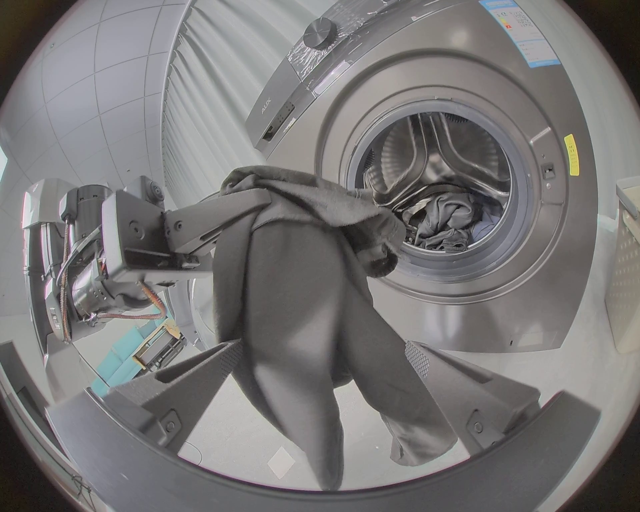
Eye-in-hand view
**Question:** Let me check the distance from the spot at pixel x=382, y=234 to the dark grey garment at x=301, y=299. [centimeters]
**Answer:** 7.5cm

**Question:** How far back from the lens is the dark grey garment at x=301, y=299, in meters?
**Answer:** 0.102m

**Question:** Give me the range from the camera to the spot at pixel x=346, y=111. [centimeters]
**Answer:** 23.8cm

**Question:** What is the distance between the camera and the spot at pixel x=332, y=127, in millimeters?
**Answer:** 270mm

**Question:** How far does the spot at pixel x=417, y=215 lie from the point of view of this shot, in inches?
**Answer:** 18.3in

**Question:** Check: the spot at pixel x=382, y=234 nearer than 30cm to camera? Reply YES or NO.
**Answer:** YES

